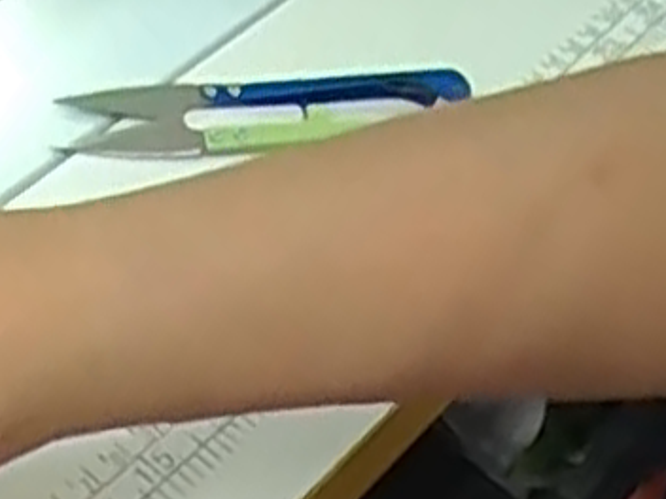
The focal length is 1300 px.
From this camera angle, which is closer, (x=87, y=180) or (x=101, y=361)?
(x=101, y=361)

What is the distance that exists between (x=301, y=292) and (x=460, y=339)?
0.110ft

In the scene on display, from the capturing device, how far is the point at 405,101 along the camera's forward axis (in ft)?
1.291

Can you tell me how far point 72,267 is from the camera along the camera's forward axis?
20.1 centimetres

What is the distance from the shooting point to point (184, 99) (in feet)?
1.264

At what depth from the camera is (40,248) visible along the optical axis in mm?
205

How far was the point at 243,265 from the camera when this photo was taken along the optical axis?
204 millimetres

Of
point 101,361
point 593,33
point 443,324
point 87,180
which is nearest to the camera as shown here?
point 101,361

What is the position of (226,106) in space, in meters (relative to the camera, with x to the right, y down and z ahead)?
(-0.031, -0.042, 0.384)

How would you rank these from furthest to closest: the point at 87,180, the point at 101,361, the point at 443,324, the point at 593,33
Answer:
1. the point at 593,33
2. the point at 87,180
3. the point at 443,324
4. the point at 101,361

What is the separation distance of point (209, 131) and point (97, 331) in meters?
0.188

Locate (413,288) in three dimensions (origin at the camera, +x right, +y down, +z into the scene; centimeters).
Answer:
(1.3, 0.6, 21.3)

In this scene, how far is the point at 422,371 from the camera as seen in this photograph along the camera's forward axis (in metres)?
0.226

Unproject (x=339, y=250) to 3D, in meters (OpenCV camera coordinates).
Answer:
(0.001, 0.000, 0.209)

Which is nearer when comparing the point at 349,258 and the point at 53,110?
the point at 349,258

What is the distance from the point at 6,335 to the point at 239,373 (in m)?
0.038

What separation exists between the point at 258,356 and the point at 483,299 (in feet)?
0.132

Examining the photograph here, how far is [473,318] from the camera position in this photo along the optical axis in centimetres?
22.2

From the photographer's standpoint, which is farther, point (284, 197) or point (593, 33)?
point (593, 33)

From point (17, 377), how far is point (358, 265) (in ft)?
0.184

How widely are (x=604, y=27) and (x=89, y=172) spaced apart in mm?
173

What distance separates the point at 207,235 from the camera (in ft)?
0.682

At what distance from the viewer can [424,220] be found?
0.690ft
